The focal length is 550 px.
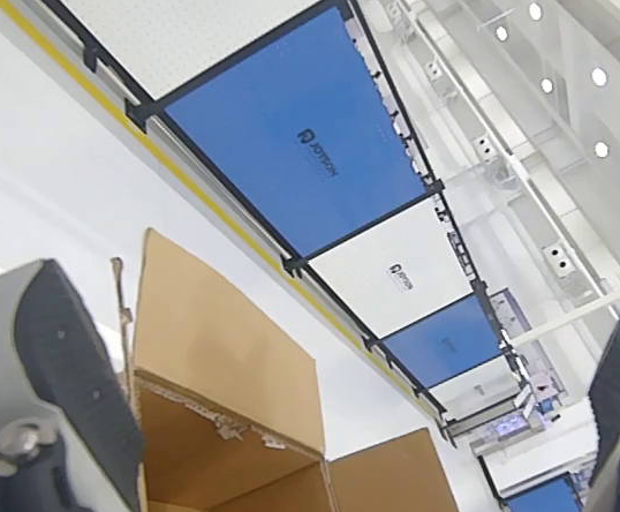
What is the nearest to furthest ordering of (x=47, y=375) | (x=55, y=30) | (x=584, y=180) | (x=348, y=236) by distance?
(x=47, y=375), (x=55, y=30), (x=348, y=236), (x=584, y=180)

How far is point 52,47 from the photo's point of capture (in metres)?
2.232

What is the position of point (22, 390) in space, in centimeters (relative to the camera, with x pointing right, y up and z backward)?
(-4.4, -2.1, -8.5)

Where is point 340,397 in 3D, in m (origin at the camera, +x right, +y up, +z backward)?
(0.196, -0.885, -3.421)

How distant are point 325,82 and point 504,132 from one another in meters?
5.358

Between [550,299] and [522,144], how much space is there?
84.63 inches

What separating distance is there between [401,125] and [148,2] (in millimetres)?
1403

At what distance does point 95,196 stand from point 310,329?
6.046 feet

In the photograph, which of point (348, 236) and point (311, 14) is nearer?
point (311, 14)

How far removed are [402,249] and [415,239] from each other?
4.55 inches

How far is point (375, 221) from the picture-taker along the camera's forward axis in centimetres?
354.2

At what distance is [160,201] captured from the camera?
2.473 metres

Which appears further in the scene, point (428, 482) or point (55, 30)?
point (55, 30)

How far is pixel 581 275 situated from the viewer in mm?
6712

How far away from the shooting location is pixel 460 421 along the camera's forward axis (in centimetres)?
585.8

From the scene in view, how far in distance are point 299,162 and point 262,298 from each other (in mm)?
775

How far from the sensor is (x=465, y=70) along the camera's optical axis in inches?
298.65

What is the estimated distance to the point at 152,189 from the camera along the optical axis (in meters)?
2.445

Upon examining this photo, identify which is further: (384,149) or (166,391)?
(384,149)

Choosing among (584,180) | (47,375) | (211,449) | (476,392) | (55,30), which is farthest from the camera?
(584,180)

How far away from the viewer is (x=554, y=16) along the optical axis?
21.755 ft

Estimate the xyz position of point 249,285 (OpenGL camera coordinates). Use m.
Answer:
(-0.313, -0.155, -2.936)

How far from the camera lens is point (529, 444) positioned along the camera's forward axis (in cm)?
575.9
